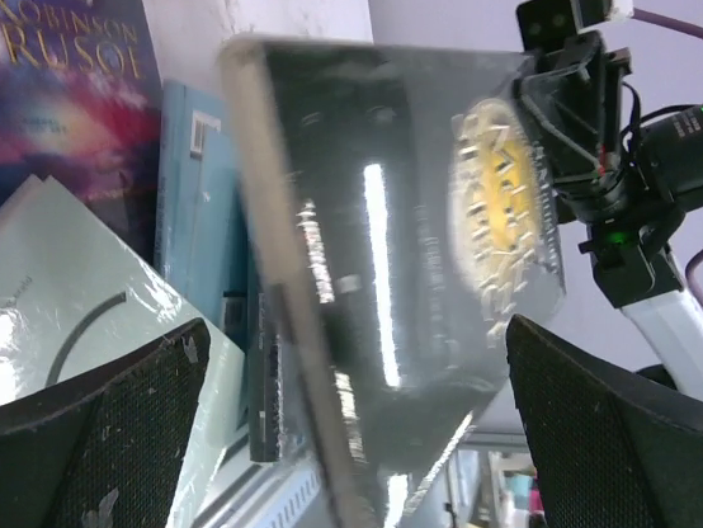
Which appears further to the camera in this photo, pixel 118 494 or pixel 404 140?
pixel 404 140

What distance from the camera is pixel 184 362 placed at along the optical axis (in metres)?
0.13

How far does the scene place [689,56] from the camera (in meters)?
0.70

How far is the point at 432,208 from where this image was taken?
174 millimetres

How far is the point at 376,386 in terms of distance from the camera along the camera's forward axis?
14.6 cm

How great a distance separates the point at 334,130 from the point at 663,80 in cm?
78.9

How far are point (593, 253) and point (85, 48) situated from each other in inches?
15.56

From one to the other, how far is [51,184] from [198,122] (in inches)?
4.90

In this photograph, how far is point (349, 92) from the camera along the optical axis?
136mm

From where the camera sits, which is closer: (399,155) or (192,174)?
(399,155)

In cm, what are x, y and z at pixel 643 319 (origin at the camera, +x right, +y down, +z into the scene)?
(26.1, 4.9, 43.8)

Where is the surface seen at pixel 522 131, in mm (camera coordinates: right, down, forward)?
(88, -68, 252)

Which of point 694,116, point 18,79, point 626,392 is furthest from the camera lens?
point 694,116

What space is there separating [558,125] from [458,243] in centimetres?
14.7

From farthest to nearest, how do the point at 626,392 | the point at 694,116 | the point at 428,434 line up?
the point at 694,116 > the point at 428,434 > the point at 626,392

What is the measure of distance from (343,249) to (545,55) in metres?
0.28

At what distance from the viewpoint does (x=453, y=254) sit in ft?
0.61

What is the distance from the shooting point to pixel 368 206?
143 mm

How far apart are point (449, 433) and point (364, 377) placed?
0.06 metres

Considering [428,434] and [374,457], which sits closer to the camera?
[374,457]

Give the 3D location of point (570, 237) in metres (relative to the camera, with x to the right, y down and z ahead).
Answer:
(0.365, -0.044, 0.820)

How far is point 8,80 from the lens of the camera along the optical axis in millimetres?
252

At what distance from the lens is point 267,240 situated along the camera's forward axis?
4.91 inches
